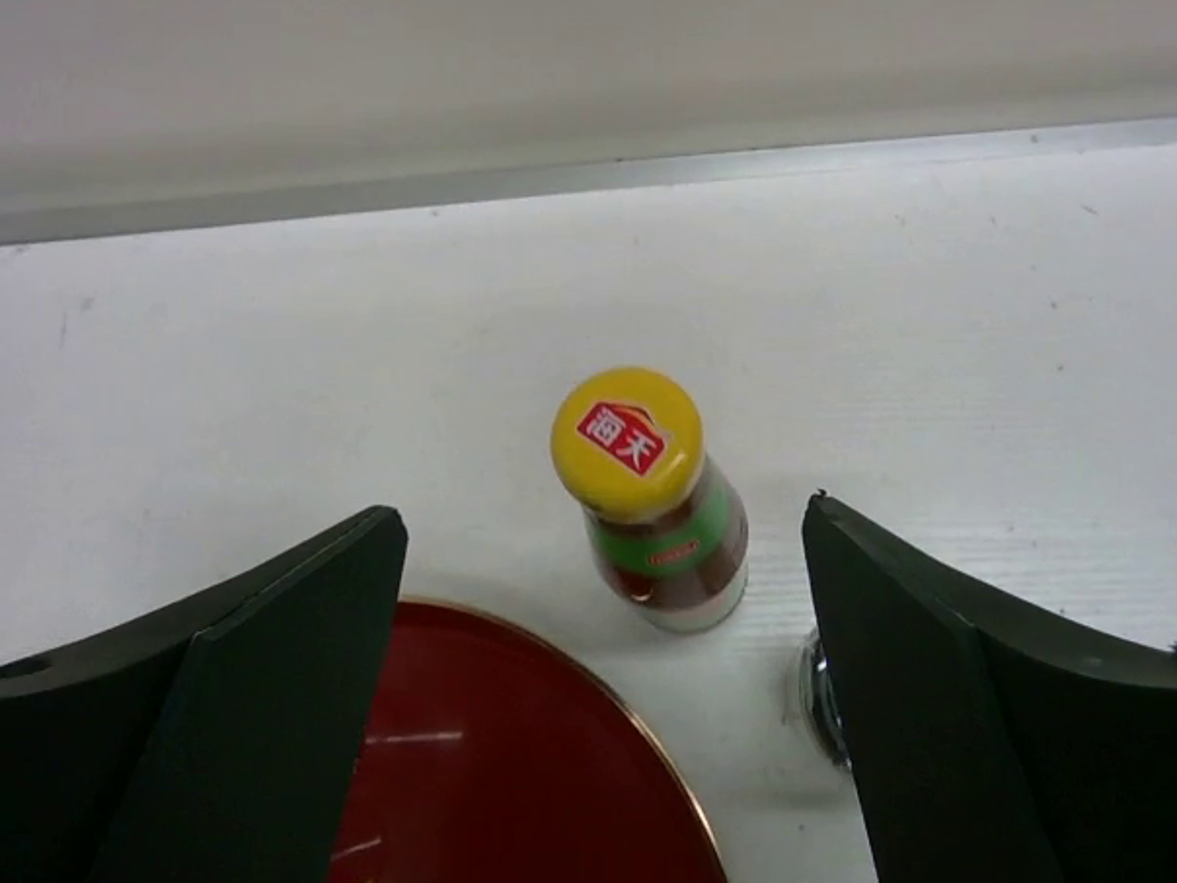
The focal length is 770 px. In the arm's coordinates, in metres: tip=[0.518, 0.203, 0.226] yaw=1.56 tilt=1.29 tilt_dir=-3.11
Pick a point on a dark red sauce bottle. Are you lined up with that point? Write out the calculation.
Dark red sauce bottle: pixel (663, 537)
Where the gripper would land if it went straight down: (662, 612)
Gap right in the picture ≈ 0.008 m
Gap up in the picture ≈ 0.008 m
Picture right, in the arm's axes = (cos(yaw), sin(yaw)) = (cos(1.56), sin(1.56)) = (0.011, 1.000)
Picture up, in the arm's axes = (-sin(yaw), cos(yaw)) = (-1.000, 0.011)
Move = gap right · picture right + gap up · picture up = 0.008 · (0.011, 1.000) + 0.008 · (-1.000, 0.011) = (-0.008, 0.008) m
Goal = tip + move = (0.518, 0.203) + (-0.008, 0.008) = (0.510, 0.211) m
Distance to move = √((-0.008)² + 0.008²) = 0.011 m
Lined up (within 0.02 m)? 0.011 < 0.02, so yes
